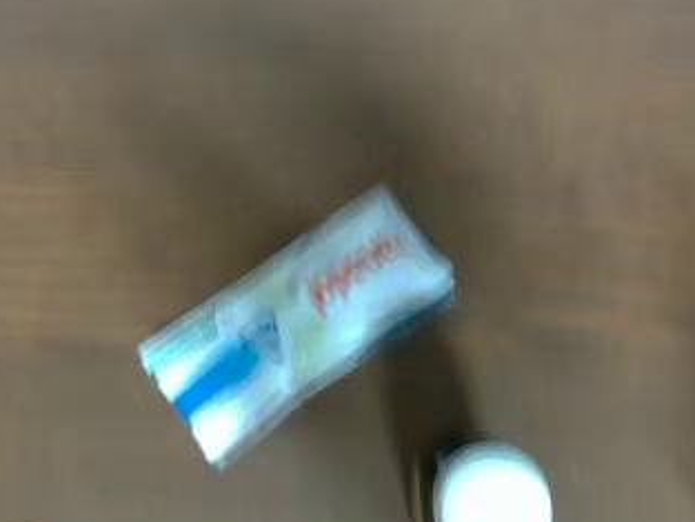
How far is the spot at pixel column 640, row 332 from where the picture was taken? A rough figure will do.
It's about 31 centimeters away.
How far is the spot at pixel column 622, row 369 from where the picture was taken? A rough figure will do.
It's about 30 centimeters away.
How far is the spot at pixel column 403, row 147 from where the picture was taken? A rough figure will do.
It's about 34 centimeters away.
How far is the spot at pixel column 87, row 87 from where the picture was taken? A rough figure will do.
It's about 36 centimeters away.
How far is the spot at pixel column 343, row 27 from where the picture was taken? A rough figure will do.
It's about 37 centimeters away.
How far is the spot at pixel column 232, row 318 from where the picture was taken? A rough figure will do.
It's about 28 centimeters away.
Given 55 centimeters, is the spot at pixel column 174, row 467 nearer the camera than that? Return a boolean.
true
